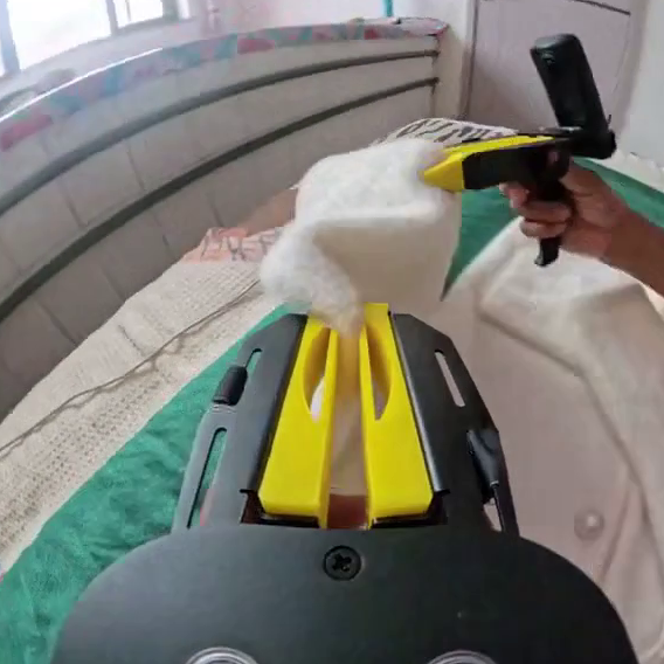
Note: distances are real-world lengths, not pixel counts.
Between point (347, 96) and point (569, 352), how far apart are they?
5.217 ft

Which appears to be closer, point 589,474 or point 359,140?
point 589,474

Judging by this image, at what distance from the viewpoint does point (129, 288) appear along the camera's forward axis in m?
0.983

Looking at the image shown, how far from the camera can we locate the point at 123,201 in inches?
33.39

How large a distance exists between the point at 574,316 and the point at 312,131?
137.9 cm

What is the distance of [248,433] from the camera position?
78 millimetres

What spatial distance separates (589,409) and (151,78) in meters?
1.225

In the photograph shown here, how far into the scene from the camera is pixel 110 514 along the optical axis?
25.1cm

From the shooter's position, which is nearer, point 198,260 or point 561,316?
point 561,316

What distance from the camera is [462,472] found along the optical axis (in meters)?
0.067

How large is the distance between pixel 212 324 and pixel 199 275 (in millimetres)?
119

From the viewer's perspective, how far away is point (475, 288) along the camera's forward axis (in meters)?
0.363

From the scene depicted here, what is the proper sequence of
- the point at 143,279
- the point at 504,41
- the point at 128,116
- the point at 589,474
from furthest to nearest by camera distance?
the point at 504,41
the point at 143,279
the point at 128,116
the point at 589,474

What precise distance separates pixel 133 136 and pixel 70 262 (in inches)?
16.37

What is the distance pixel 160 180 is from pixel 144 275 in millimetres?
319

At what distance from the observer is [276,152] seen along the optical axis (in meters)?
1.222

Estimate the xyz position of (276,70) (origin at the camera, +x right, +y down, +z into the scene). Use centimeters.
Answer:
(-23.0, -98.7, 100.4)

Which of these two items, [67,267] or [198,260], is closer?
[198,260]

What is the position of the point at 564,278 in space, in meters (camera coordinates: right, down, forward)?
(0.307, -0.068, 0.364)

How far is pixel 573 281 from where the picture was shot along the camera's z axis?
0.360 m

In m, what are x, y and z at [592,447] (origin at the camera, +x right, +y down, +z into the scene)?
(0.248, 0.116, 0.244)

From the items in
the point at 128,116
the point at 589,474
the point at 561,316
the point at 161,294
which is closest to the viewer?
the point at 589,474

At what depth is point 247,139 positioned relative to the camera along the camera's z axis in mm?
1089
